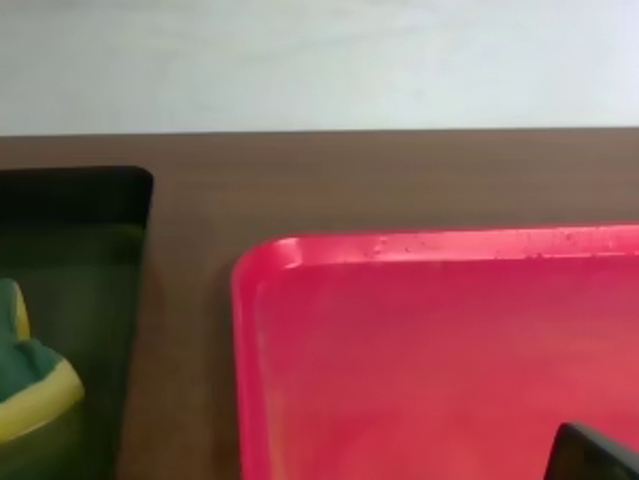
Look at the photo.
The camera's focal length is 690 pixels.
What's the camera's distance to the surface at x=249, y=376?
34.7 centimeters
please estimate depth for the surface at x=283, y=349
37.2 centimeters
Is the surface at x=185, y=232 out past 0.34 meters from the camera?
Yes
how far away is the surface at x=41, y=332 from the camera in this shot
36.9 centimeters
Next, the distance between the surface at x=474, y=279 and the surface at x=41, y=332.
25.9 centimeters
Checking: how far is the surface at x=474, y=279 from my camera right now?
43.9 centimeters
